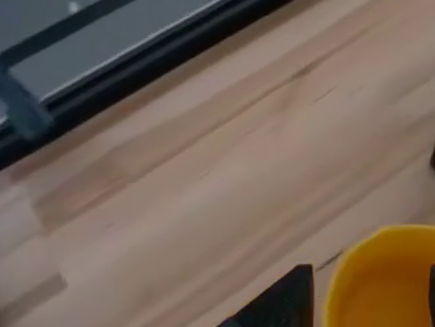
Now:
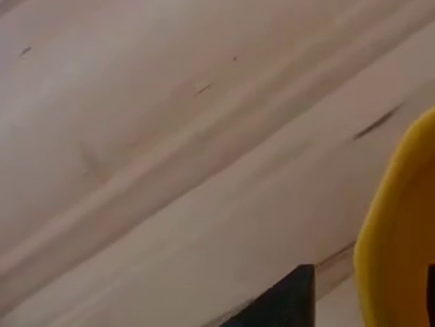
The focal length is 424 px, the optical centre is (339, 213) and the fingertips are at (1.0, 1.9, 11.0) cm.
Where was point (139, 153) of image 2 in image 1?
[182, 284]
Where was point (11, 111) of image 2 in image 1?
[94, 264]
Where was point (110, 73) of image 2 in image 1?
[165, 238]
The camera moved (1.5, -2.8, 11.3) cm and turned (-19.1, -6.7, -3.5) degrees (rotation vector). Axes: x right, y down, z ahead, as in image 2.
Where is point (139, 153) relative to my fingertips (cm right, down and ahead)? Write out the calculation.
Same point in image 1: (182, 284)
Lens distortion: small
Corrected for the turn = (182, 284) rotated by (19.1, 6.7, 3.5) degrees = (237, 133)
Parallax in x = 237 - 139 = 98 px
Pixels from centre = 237 - 339 = -102 px
Depth = (focal length · move right - pixels from centre · move ahead) / parallax = (424 · 1.5 - (-102) · 11.3) / 98 = (636 - (-1152.6)) / 98 = 1788.6 / 98 = 18.3 cm
Right of the camera = (x - centre x) · depth / focal length = (139 - 339) · 18.3 / 424 = -8.6 cm
Down from the camera = (y - centre y) · depth / focal length = (153 - 213) · 18.3 / 424 = -2.6 cm
Offset = (right, down, depth) - fingertips = (-8.6, -2.6, 18.3) - (1.0, 1.9, 11.0) = (-9.6, -4.5, 7.3) cm
Between the fingers? no
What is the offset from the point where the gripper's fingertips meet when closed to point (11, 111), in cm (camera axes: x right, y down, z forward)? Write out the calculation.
Same point in image 1: (94, 264)
Lens distortion: small
Corrected for the turn = (94, 264) rotated by (19.1, 6.7, 3.5) degrees = (154, 109)
Parallax in x = 154 - 11 = 143 px
Pixels from centre = 154 - 339 = -185 px
Depth = (focal length · move right - pixels from centre · move ahead) / parallax = (424 · 1.5 - (-185) · 11.3) / 143 = (636 - (-2090.5)) / 143 = 2726.5 / 143 = 19.1 cm
Right of the camera ≈ -15.0 cm
Down from the camera ≈ -4.6 cm
Offset = (right, down, depth) - fingertips = (-15.0, -4.6, 19.1) - (1.0, 1.9, 11.0) = (-16.0, -6.5, 8.1) cm
Between the fingers? no
